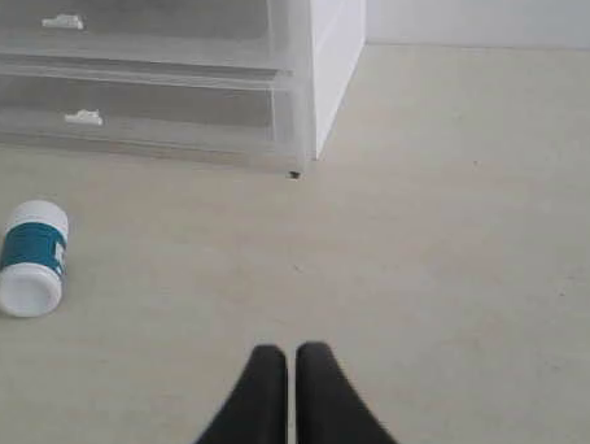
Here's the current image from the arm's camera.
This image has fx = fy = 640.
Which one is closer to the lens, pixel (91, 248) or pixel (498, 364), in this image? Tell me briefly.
Pixel (498, 364), I think.
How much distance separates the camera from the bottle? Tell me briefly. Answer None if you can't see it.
Close to 361 mm.
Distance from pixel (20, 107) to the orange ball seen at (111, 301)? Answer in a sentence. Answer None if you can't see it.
None
